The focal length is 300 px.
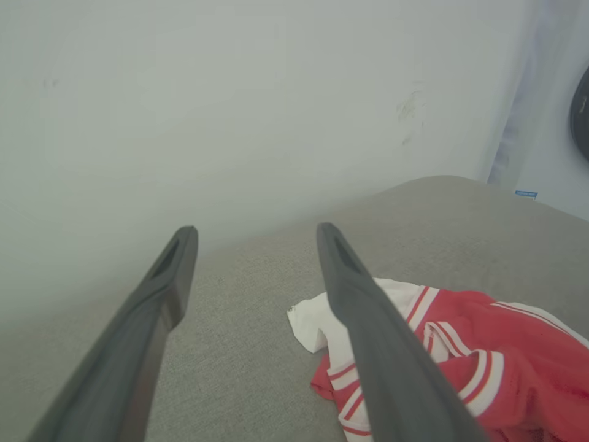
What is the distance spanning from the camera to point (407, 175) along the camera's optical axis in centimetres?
89.9

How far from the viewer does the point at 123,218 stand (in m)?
0.504

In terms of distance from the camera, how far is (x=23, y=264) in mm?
447

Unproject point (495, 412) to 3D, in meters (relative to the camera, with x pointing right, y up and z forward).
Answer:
(0.130, -0.124, 0.201)

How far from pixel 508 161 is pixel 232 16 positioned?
1079mm

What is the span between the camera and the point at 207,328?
320 mm

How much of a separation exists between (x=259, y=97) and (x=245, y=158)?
0.382 feet

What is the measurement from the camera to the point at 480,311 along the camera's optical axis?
0.965 feet

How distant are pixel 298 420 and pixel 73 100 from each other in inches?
19.08

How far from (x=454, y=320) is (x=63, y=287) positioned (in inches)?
23.29

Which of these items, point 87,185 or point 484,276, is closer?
point 484,276

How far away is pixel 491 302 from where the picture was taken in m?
0.327

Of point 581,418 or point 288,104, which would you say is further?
point 288,104

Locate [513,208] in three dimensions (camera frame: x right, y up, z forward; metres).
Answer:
(0.385, 0.022, 0.550)

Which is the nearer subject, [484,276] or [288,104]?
[484,276]

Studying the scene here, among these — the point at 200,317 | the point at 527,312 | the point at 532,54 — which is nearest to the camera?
the point at 527,312

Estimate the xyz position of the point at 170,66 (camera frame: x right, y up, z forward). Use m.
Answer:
(-0.194, 0.241, 0.448)

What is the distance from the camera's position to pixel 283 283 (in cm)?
38.0

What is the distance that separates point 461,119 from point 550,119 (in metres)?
0.287

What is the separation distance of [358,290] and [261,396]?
0.228m

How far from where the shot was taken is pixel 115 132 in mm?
443

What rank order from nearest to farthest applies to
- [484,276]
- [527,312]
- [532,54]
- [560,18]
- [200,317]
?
[527,312] → [200,317] → [484,276] → [560,18] → [532,54]

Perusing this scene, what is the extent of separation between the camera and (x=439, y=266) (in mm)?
405
